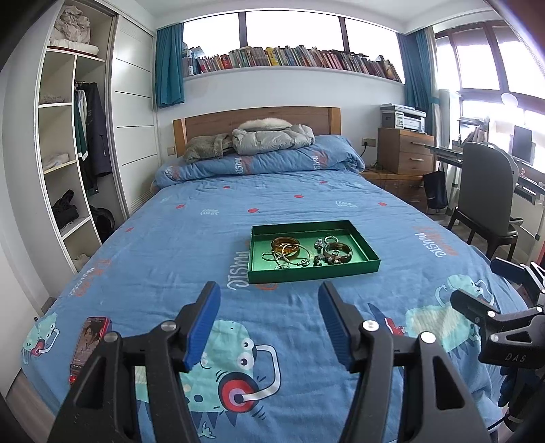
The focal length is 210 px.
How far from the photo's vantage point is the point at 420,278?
0.394 meters

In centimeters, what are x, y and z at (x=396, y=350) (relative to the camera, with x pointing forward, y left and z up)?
(6.4, -5.2, -5.0)

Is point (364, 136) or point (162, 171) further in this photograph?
point (364, 136)

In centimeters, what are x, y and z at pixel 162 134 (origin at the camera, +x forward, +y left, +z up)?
(173.8, 106.9, 94.7)

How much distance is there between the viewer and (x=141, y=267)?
0.511 m

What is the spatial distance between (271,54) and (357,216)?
5.903 ft

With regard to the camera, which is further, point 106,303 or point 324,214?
point 324,214

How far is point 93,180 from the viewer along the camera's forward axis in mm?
1005

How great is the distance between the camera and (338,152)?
1.426 metres

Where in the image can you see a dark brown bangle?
(337, 252)

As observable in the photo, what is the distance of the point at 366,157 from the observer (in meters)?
1.942

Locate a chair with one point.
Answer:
(484, 191)

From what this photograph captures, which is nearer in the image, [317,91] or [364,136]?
[317,91]

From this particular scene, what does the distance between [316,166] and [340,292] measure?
1210 millimetres

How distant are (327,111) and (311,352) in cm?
196.4

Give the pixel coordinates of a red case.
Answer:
[89,344]

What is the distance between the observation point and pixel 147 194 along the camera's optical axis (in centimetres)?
160.4

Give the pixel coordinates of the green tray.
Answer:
[254, 252]

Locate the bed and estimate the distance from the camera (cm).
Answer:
[191,239], 63.9 cm

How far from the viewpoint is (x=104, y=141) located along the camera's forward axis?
1.008 m

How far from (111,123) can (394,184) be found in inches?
93.61

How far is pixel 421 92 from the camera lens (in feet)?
4.732
